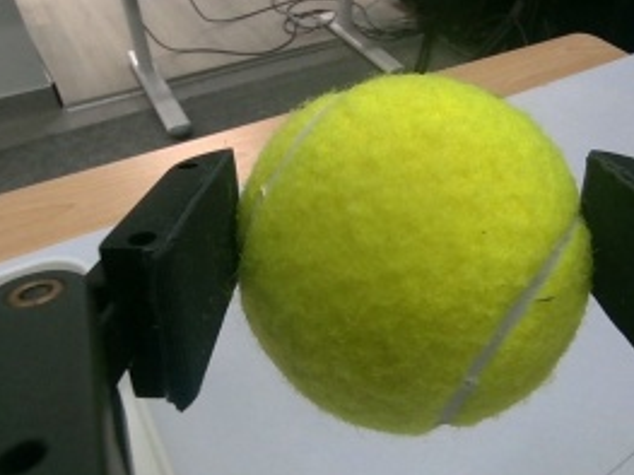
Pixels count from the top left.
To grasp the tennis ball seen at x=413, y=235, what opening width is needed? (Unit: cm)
6.7
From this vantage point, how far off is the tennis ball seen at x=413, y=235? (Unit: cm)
8.6
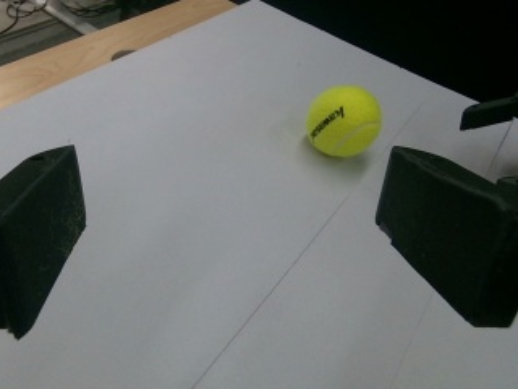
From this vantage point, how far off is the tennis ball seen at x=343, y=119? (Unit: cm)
30.2
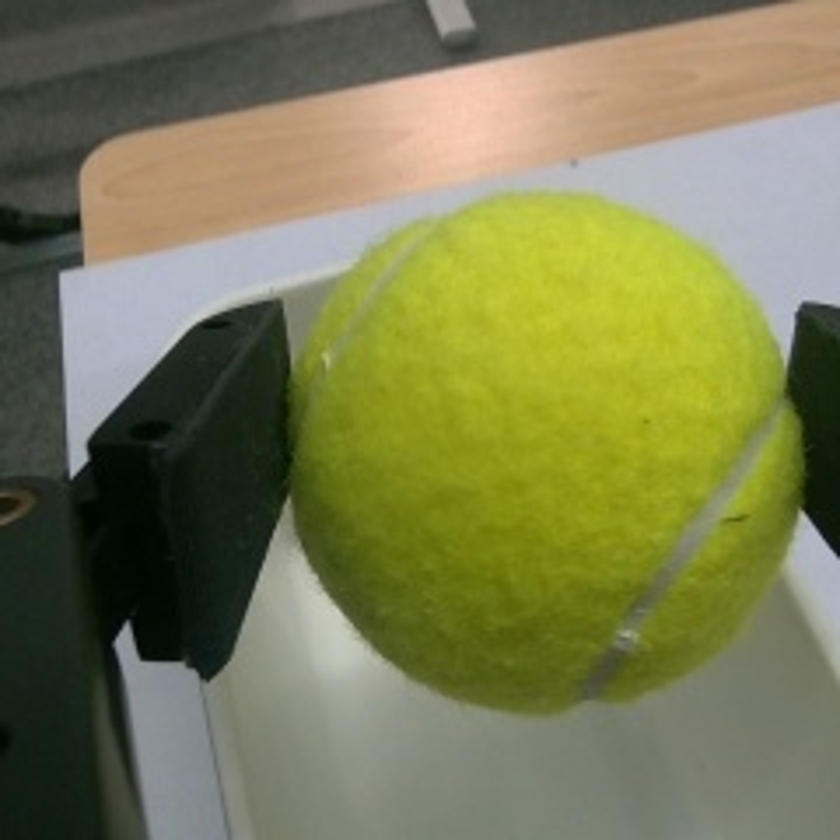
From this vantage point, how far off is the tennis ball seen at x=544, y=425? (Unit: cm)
8.6
